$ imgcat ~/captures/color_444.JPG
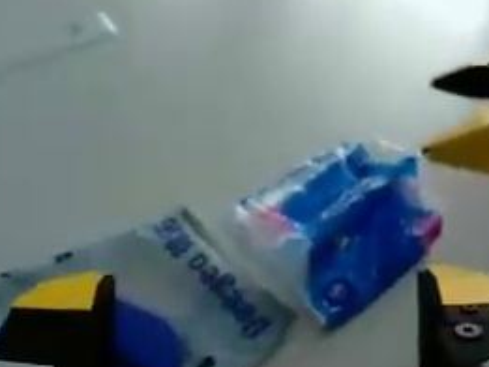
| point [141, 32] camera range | 0.394m |
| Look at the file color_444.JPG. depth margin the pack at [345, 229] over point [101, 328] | 0.168m |
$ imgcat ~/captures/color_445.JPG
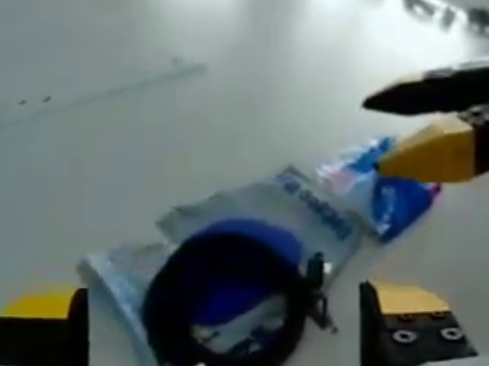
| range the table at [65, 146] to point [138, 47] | 0.249m |
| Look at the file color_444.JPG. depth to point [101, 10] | 0.412m |
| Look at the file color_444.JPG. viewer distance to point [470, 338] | 0.075m |
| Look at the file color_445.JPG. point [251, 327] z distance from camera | 0.237m |
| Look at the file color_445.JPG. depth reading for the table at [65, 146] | 0.333m |
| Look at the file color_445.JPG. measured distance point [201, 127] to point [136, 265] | 0.197m |
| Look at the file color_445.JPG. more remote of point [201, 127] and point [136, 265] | point [201, 127] |
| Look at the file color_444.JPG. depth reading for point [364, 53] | 0.443m |
